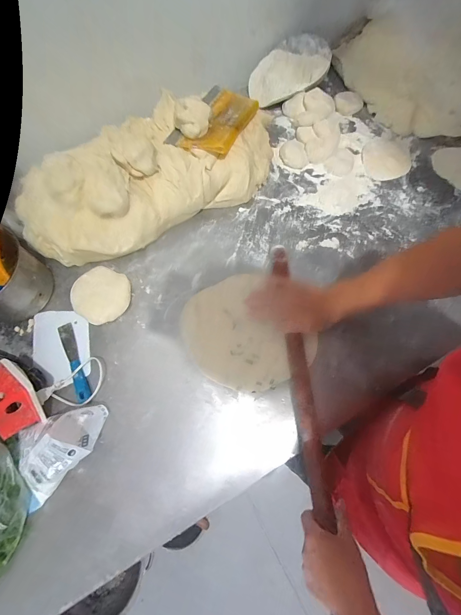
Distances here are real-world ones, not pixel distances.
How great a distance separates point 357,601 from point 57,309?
0.608m

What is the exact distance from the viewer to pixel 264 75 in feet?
2.101

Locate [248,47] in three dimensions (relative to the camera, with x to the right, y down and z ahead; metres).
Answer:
(0.045, -0.634, 0.672)

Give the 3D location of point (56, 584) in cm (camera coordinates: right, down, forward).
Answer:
(-24.3, 38.6, 38.4)

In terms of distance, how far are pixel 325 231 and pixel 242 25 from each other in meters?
0.522

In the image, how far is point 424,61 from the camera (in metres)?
0.588

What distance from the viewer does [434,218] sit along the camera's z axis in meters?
0.568

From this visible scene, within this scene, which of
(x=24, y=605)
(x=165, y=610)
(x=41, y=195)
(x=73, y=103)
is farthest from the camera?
(x=165, y=610)

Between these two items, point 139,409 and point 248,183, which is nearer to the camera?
point 139,409

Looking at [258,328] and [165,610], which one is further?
[165,610]

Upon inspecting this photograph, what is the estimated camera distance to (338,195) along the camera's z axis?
598 mm

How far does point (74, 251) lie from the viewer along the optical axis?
500 mm

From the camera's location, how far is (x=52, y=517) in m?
0.413

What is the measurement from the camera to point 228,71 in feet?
2.172

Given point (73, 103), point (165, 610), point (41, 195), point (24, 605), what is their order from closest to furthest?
point (24, 605) → point (41, 195) → point (73, 103) → point (165, 610)

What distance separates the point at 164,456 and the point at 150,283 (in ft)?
1.001

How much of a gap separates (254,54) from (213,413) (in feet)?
2.791

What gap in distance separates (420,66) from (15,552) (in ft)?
3.764

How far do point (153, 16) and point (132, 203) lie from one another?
413 millimetres

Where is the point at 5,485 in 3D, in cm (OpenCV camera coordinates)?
(-30.5, 24.1, 37.4)

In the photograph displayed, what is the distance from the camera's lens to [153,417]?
1.516 ft

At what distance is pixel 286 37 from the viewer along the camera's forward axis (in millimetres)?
649

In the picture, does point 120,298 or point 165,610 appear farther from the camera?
point 165,610
